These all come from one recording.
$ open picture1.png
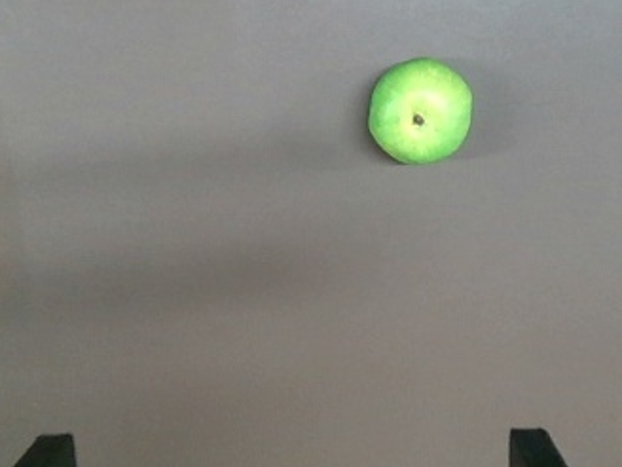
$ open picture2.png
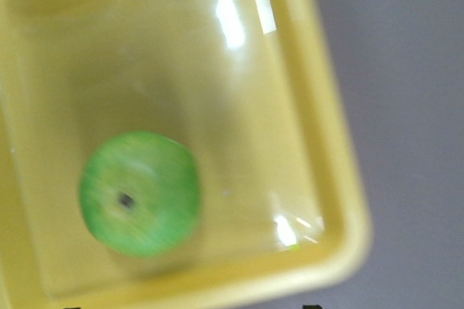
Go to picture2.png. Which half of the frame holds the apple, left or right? left
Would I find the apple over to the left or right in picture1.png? right
